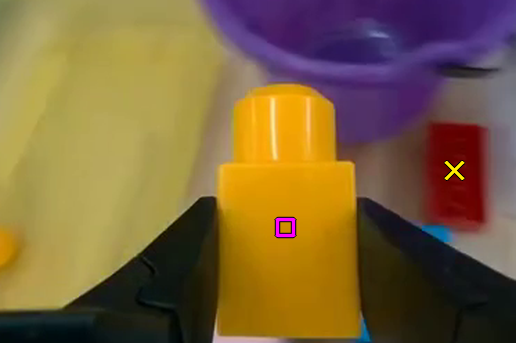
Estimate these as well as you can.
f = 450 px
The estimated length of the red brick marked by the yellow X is 6.6 cm.
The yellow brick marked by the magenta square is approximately 3.0 cm in width.
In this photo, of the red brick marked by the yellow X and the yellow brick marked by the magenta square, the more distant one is the red brick.
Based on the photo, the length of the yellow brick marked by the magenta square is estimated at 5.7 cm.
